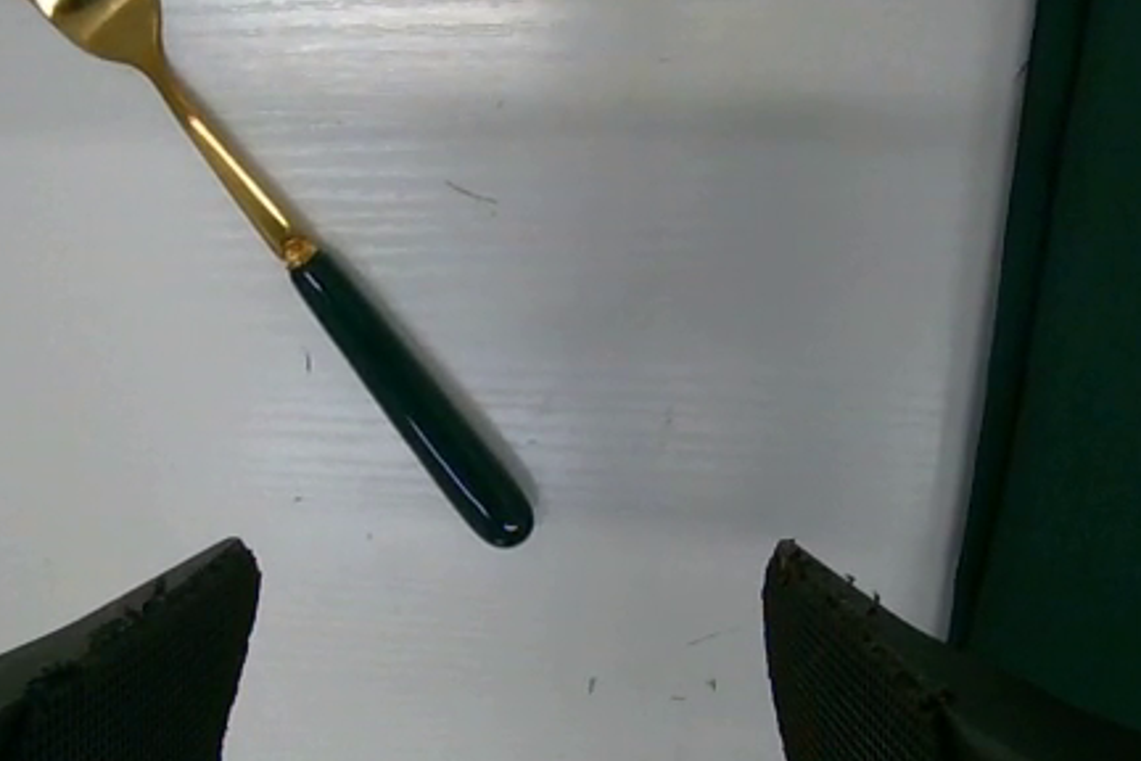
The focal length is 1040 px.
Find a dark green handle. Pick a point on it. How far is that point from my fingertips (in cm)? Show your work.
Where the fingertips would meet: pixel (501, 556), depth ~ 14.9 cm
Dark green handle: pixel (434, 429), depth ~ 24.0 cm
Forward = object depth - fingertip depth = 24.0 - 14.9 = 9.1 cm
Right of the fingertips ~ -1.9 cm
Down from the fingertips ~ -1.9 cm
Straight-line distance = sqrt(forward**2 + right**2 + down**2) = sqrt(9.1**2 + (-1.9)**2 + (-1.9)**2) = 9.5 cm
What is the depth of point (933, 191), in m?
0.22
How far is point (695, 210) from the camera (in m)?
0.22
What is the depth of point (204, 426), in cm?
25.1
